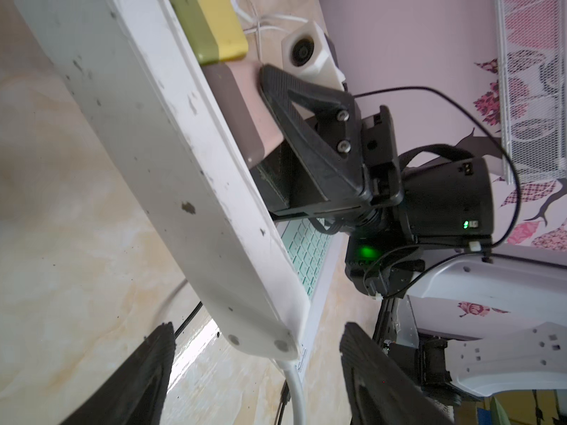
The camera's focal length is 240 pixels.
To face the pink charger at 243,114 head-on, the hand should translate 0.01m left and 0.07m up.
